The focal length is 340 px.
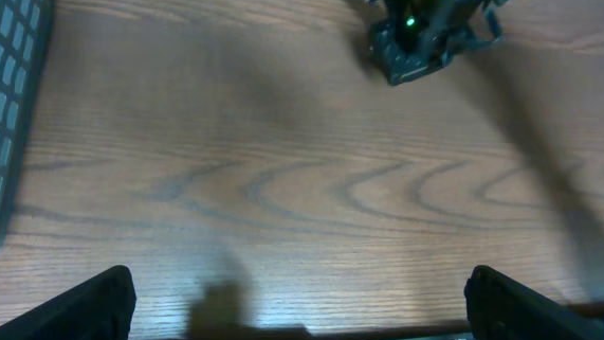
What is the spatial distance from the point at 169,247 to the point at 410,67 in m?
0.323

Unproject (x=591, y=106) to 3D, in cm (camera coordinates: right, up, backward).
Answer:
(45.2, 9.9, -53.8)

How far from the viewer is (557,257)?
47.4 centimetres

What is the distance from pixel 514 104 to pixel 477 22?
0.135 meters

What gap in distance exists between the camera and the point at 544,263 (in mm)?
469

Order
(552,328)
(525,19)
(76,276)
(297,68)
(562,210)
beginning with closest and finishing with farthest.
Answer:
1. (552,328)
2. (76,276)
3. (297,68)
4. (562,210)
5. (525,19)

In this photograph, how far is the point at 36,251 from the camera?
1.132ft

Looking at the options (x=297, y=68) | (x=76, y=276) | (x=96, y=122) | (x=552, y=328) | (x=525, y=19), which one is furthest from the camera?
(x=525, y=19)

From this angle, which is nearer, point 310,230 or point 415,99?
point 310,230

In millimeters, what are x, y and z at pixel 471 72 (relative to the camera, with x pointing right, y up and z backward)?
(247, 142, -501)

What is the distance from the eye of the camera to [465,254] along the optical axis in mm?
447

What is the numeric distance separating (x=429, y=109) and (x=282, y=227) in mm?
259

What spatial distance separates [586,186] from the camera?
507 mm

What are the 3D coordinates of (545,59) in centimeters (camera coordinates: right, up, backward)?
(38.0, 17.2, -53.6)

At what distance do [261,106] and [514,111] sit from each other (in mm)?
371

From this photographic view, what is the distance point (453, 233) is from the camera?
17.66 inches

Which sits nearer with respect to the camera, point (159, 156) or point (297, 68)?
point (159, 156)

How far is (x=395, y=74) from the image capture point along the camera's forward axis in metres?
0.360

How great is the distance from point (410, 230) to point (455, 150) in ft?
0.426

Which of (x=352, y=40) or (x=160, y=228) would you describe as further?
(x=352, y=40)

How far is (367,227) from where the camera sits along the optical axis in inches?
16.76

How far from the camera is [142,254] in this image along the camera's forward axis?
0.366 m

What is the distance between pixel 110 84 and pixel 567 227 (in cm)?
63.0
